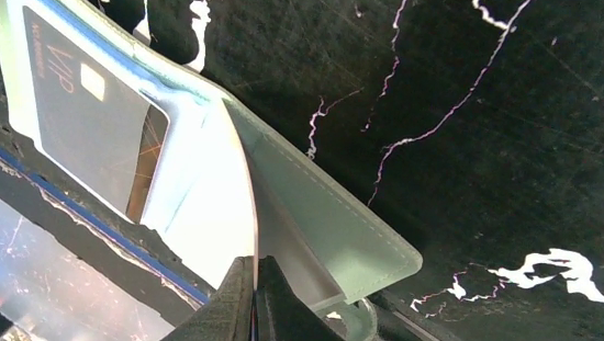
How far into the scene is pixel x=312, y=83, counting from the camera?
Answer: 121 mm or so.
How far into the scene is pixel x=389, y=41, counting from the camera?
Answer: 105 mm or so.
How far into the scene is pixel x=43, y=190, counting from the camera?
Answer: 242 mm or so.
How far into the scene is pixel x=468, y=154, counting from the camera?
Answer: 113 mm or so.
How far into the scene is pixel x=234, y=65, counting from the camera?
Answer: 129 mm or so.
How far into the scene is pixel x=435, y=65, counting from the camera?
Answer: 104 mm or so.
